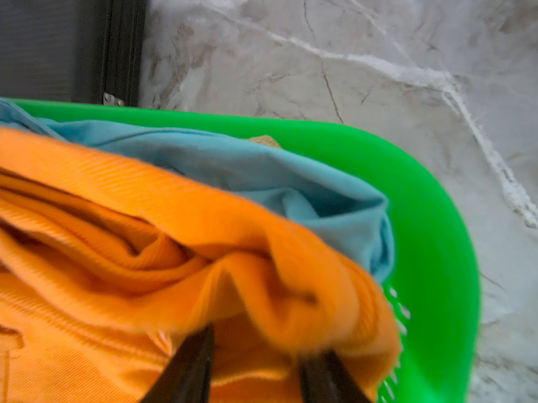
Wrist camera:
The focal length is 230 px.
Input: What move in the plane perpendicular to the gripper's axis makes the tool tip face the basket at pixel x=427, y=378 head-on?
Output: Right: 7.1 cm, down: 1.6 cm
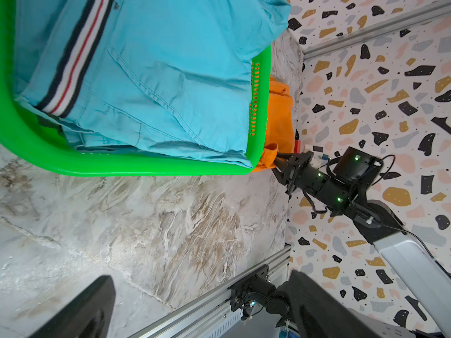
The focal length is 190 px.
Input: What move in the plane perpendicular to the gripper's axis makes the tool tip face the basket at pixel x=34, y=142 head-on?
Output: Left: 12.4 cm, up: 4.3 cm
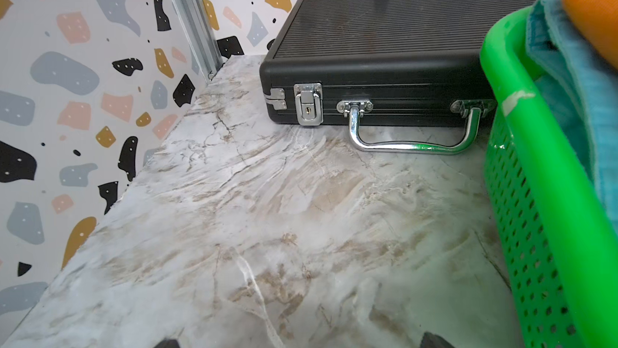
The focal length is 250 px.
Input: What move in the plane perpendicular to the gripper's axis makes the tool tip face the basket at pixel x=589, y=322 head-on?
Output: Right: 8.3 cm, up: 2.7 cm
